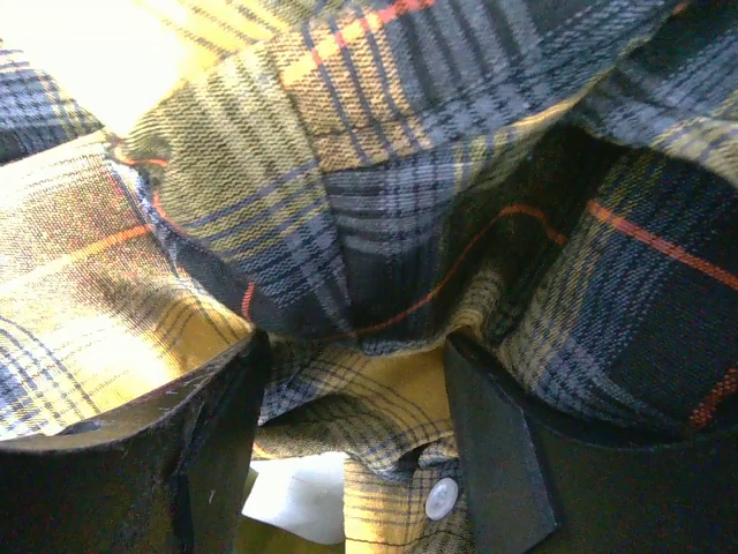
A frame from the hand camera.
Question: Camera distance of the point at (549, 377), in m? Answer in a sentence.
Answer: The z-distance from the camera to the point at (549, 377) is 0.085m.

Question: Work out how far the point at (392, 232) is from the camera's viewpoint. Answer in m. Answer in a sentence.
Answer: The camera sees the point at (392, 232) at a depth of 0.090m.

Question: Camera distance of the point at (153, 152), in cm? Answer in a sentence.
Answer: The range from the camera to the point at (153, 152) is 7.8cm.

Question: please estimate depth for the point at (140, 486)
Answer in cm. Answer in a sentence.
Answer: Measured from the camera, the point at (140, 486) is 6.6cm away.

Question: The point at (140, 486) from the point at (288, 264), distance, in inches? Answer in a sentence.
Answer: Going straight from the point at (140, 486) to the point at (288, 264) covers 1.9in.

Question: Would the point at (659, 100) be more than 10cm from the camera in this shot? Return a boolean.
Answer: false

